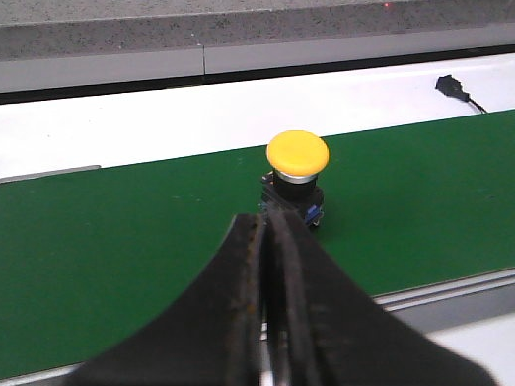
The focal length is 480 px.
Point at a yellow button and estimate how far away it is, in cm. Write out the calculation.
Pixel: (298, 153)
Edge pixels: (266, 153), (328, 153)
Apparent span = 328 - 266 = 62 px
Physical span ~ 3.7 cm
Distance = focal length * physical span / apparent span = 480 * 3.7 / 62 = 28.6 cm
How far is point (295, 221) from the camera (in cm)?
11.4
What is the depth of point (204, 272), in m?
0.088
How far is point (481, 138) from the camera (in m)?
0.422
